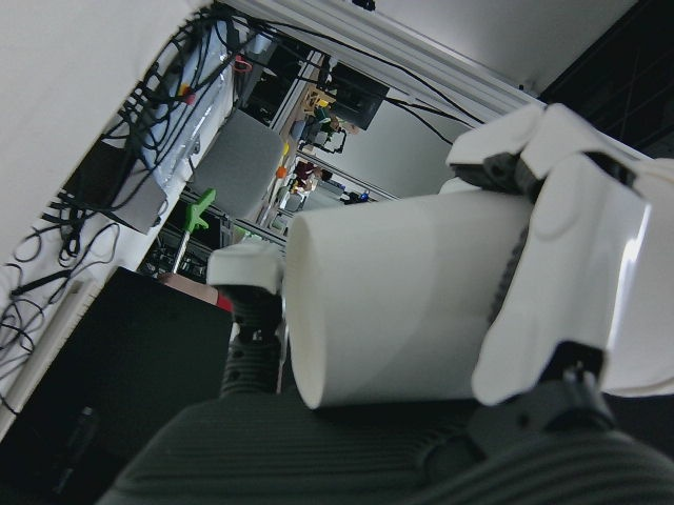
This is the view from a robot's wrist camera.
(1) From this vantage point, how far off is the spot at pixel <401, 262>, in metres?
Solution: 0.105 metres
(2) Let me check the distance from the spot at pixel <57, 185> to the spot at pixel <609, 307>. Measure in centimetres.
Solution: 53.1 centimetres
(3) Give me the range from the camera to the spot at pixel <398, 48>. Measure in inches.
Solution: 25.1 inches
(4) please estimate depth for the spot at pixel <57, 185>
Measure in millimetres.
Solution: 491 millimetres
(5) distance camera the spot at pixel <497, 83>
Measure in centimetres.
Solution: 66.0 centimetres
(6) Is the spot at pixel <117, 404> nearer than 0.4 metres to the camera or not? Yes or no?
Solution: No
